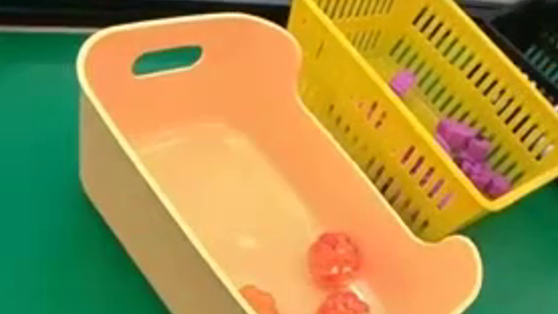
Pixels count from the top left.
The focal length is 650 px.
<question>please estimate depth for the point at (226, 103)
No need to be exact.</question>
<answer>30 centimetres.</answer>
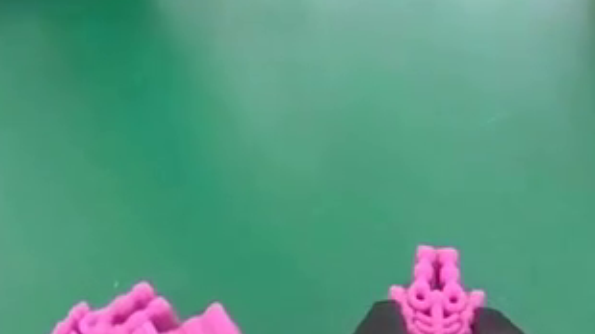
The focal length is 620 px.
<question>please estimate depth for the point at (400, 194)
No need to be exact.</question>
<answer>14 centimetres.</answer>
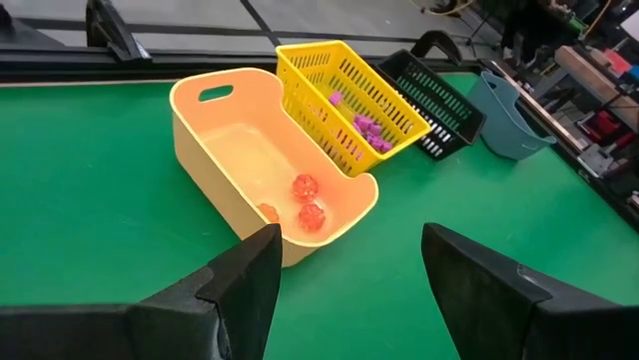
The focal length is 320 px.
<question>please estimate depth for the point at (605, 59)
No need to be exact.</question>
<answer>182 centimetres.</answer>
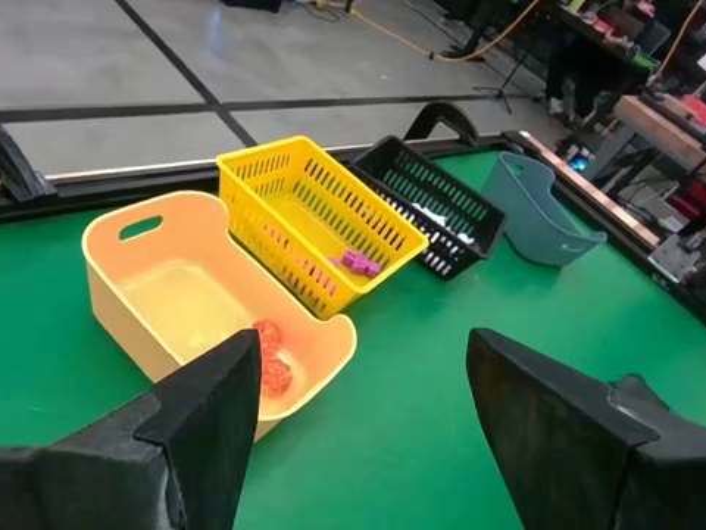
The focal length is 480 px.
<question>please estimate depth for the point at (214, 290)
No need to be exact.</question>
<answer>33 centimetres.</answer>
